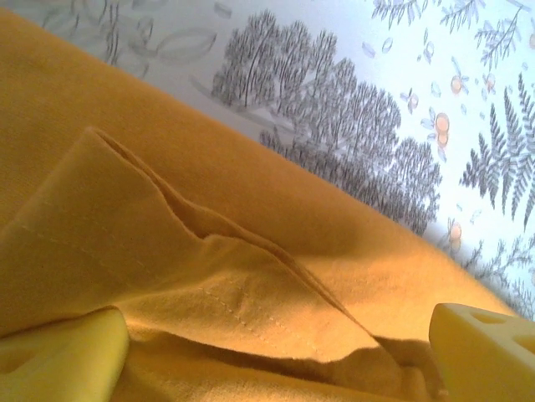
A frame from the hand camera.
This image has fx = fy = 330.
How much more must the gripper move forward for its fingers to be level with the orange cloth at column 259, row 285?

about 0.6 inches

